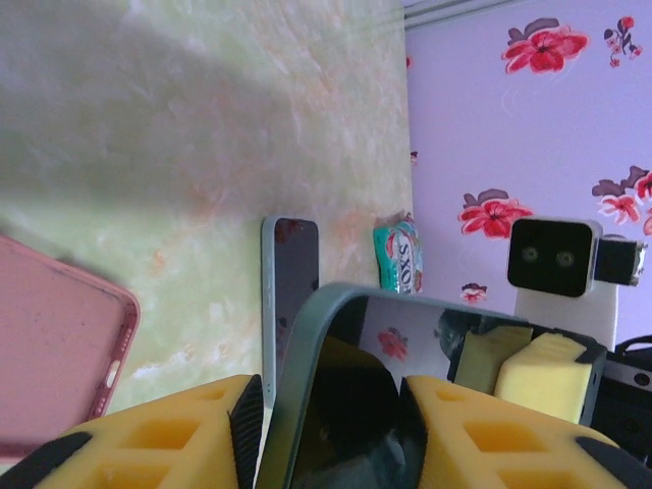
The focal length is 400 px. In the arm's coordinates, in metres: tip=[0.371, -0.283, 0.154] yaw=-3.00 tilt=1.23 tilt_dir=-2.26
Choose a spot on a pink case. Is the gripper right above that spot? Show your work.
Pink case: at (68, 323)
Going straight down, the gripper lands at: (14, 344)
Offset right in the picture ≈ 0.020 m
Offset up in the picture ≈ 0.008 m
Picture right, in the arm's axes = (cos(yaw), sin(yaw)) = (cos(-3.00), sin(-3.00)) = (-0.990, -0.141)
Picture up, in the arm's axes = (-sin(yaw), cos(yaw)) = (0.141, -0.990)
Move = offset right × picture right + offset up × picture up = 0.020 × (-0.990, -0.141) + 0.008 × (0.141, -0.990) = (-0.019, -0.011) m
Goal = tip + move = (0.371, -0.283) + (-0.019, -0.011) = (0.352, -0.294) m
Length of the move = √((-0.019)² + (-0.011)²) = 0.022 m
Lined up (within 0.02 m)? 0.022 ≥ 0.02, so no
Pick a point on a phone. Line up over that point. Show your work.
Phone: at (288, 238)
Going straight down, the gripper lands at: (14, 344)
Offset right in the picture ≈ 0.176 m
Offset up in the picture ≈ 0.073 m
Picture right, in the arm's axes = (cos(yaw), sin(yaw)) = (cos(-3.00), sin(-3.00)) = (-0.990, -0.141)
Picture up, in the arm's axes = (-sin(yaw), cos(yaw)) = (0.141, -0.990)
Move = offset right × picture right + offset up × picture up = 0.176 × (-0.990, -0.141) + 0.073 × (0.141, -0.990) = (-0.164, -0.097) m
Goal = tip + move = (0.371, -0.283) + (-0.164, -0.097) = (0.207, -0.380) m
Length of the move = √((-0.164)² + (-0.097)²) = 0.191 m
Lined up before the move (within 0.02 m)? 0.191 ≥ 0.02, so no
